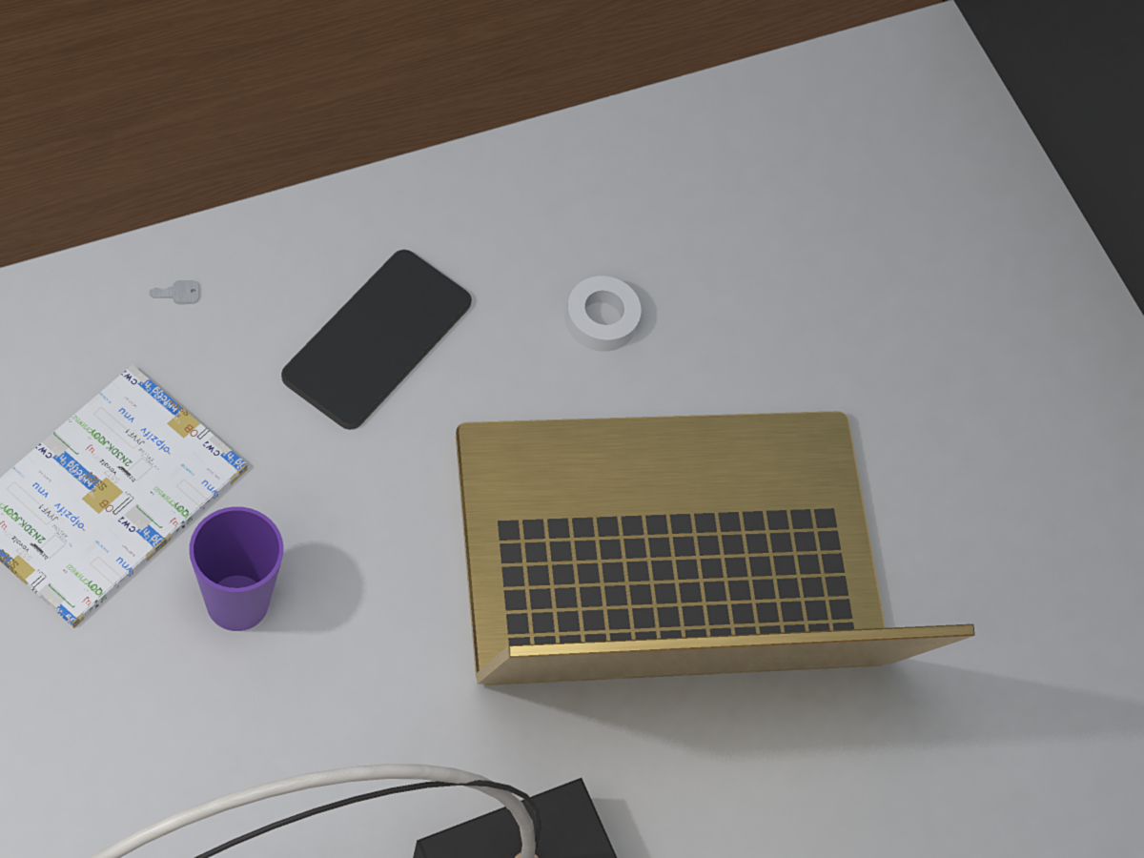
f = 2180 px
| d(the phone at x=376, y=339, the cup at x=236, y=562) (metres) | 0.22 |
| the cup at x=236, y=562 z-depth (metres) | 1.60 |
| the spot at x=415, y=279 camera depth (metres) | 1.74 |
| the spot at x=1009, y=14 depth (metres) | 1.88 |
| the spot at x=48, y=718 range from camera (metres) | 1.55 |
